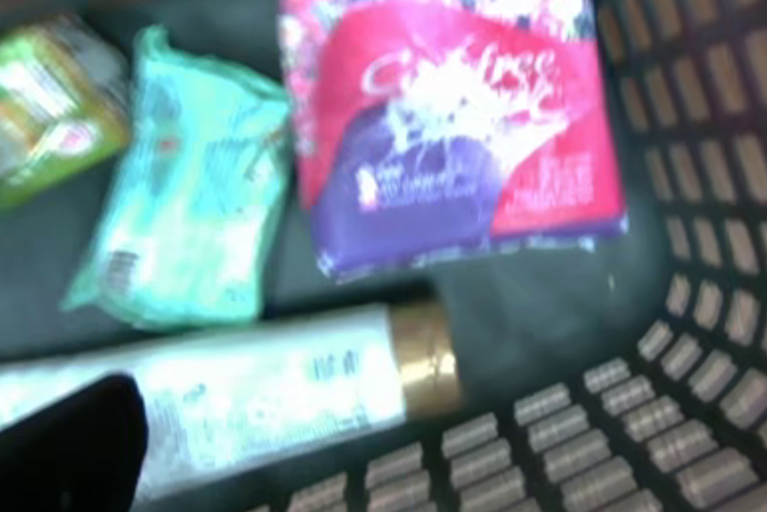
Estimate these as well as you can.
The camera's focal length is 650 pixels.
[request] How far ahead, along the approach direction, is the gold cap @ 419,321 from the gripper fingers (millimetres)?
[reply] 153
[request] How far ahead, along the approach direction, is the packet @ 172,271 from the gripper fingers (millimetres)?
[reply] 160
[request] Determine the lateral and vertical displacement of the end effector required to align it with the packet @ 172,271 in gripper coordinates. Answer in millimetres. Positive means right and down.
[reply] -129, 83
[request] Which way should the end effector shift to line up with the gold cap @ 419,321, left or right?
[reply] left
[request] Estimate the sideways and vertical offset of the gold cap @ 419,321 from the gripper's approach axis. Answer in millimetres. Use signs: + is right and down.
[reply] -23, 103
